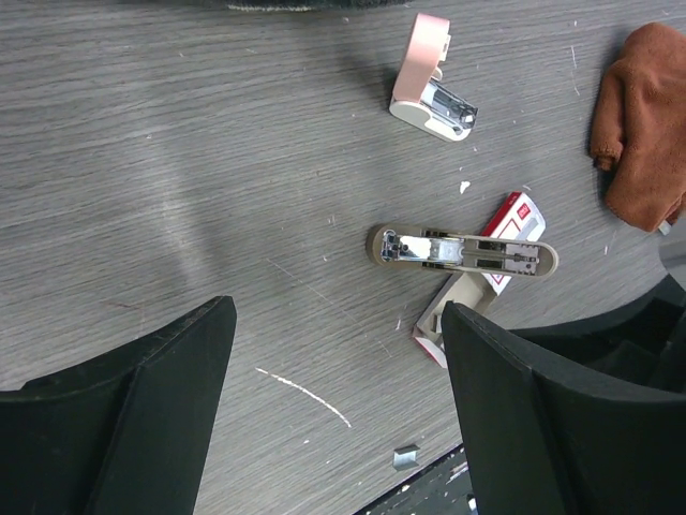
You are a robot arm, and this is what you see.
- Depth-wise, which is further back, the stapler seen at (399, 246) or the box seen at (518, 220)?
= box
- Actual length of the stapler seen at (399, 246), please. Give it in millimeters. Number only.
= 109
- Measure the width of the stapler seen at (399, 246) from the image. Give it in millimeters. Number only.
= 23
